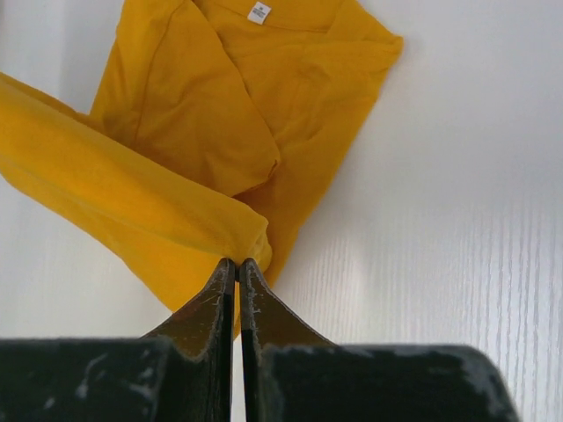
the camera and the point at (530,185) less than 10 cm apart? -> No
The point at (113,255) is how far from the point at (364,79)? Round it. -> 27 cm
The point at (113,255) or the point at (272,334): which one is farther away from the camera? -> The point at (113,255)
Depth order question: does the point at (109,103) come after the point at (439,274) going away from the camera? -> Yes
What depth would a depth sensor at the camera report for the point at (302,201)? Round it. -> 29 cm
